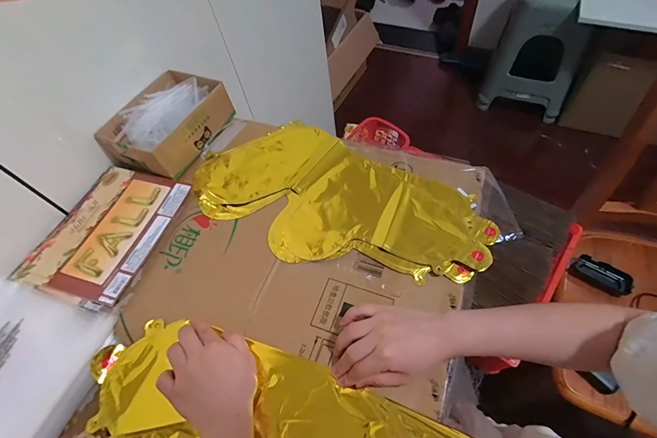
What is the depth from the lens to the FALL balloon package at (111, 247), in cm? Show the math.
Edges: (11, 278), (190, 186)
Physical span parallel to the image plane ≈ 30.0 cm
Span in the image = sqrt((190 - 11)^2 + (278 - 186)^2) = 201 px
Focal length ≈ 340 px
Depth = focal length * physical span / span in the image = 340 * 30.0 / 201 = 50.7 cm
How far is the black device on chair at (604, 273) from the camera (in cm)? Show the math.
Edges: (572, 261), (632, 291)
Physical span parallel to the image plane ≈ 15.2 cm
Span in the image = sqrt((632 - 572)^2 + (291 - 261)^2) = 67 px
Depth = focal length * physical span / span in the image = 340 * 15.2 / 67 = 77.1 cm
